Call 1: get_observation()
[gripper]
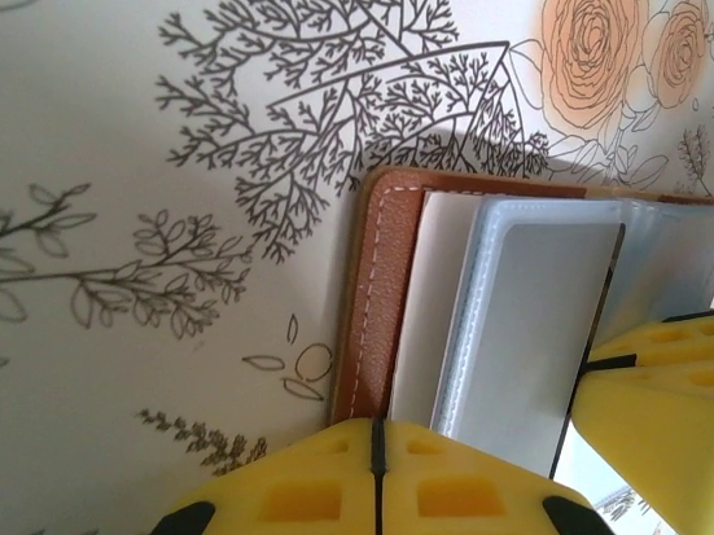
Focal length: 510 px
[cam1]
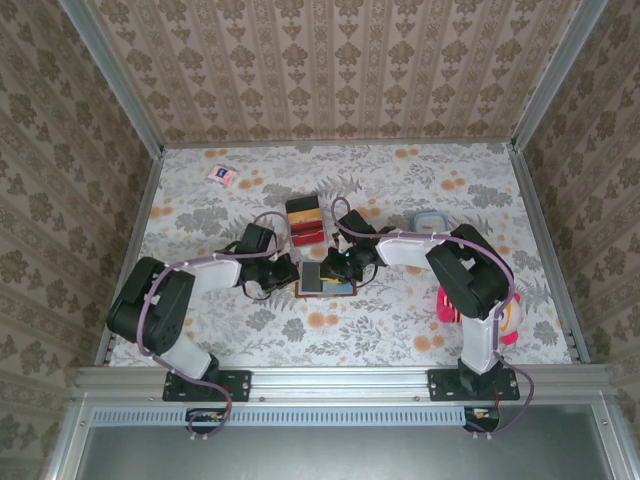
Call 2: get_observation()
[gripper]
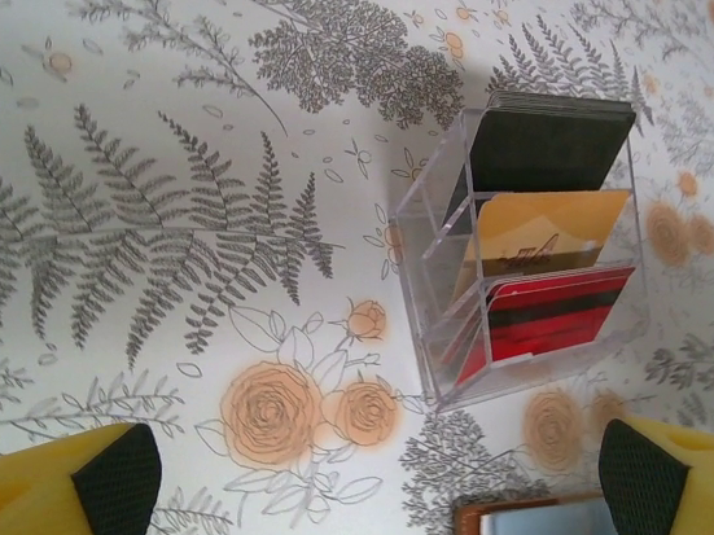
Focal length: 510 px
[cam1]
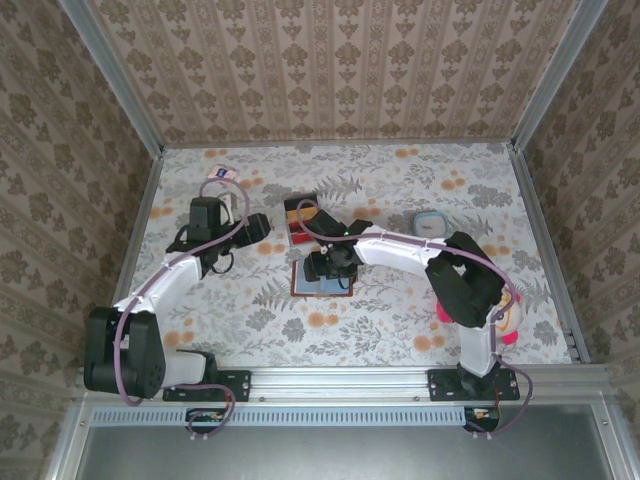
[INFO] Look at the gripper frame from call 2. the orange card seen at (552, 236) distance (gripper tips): 16.0 centimetres
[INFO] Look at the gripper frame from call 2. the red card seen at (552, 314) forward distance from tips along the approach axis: 12.0 centimetres
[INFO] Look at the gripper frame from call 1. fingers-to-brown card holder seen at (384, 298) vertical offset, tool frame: up 2.8 centimetres
